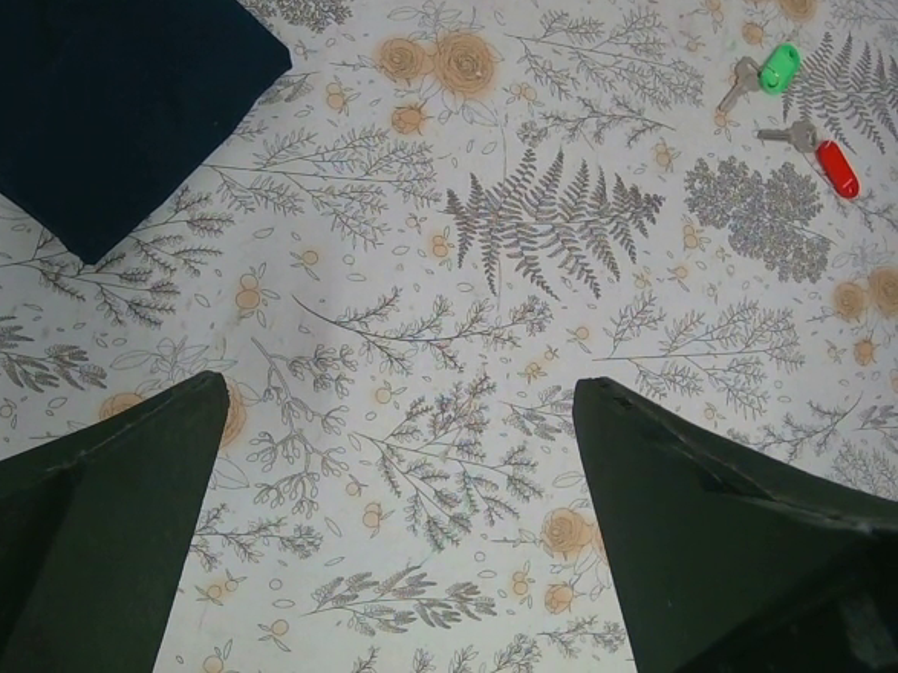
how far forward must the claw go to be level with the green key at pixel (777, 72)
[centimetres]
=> 33.8
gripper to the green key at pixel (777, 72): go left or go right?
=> right
